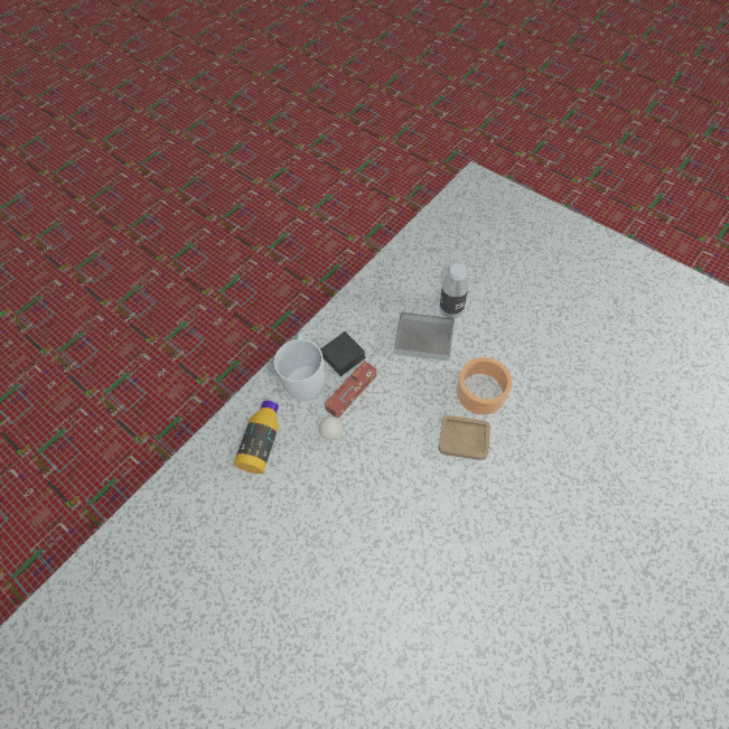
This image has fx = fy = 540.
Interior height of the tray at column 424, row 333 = 0.016 m
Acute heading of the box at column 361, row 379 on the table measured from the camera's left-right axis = 50 deg
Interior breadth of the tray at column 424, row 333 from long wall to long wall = 0.078 m
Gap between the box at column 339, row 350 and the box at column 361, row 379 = 0.016 m
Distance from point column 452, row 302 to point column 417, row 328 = 0.086 m
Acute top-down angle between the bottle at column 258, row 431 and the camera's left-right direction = 77 deg
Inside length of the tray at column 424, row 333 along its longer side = 0.099 m
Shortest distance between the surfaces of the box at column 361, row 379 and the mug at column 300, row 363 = 0.026 m
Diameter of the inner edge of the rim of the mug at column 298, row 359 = 0.081 m
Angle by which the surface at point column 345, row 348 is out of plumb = 90 deg
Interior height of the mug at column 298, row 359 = 0.088 m
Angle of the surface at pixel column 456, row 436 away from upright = 90 deg
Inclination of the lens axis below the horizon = 61 deg
